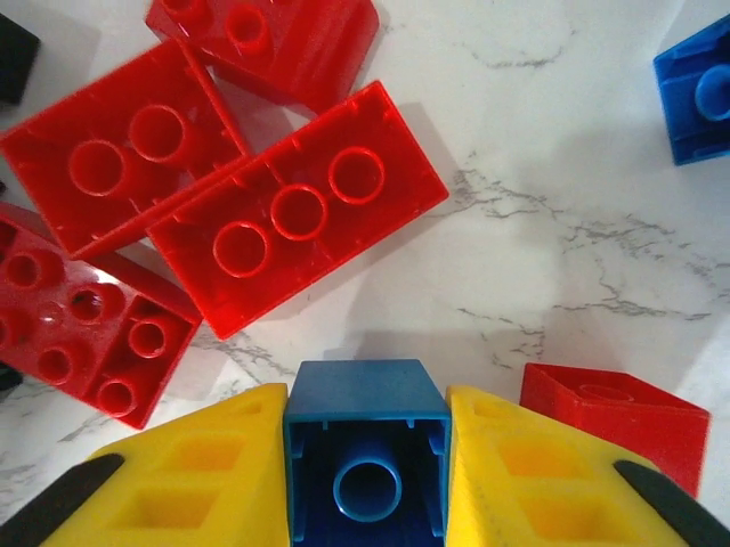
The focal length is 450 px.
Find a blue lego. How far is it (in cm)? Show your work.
Position in the image: (692, 71)
Edge pixels: (691, 37), (691, 162)
Apparent span = 162 - 37 = 125 px
Actual span ≈ 3.2 cm
Distance = focal length · actual span / apparent span = 450 · 3.2 / 125 = 11.5 cm
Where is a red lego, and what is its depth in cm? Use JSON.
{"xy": [617, 407], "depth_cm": 10.0}
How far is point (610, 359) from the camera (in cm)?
13.2
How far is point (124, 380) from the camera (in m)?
0.104
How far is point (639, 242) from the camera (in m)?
0.129
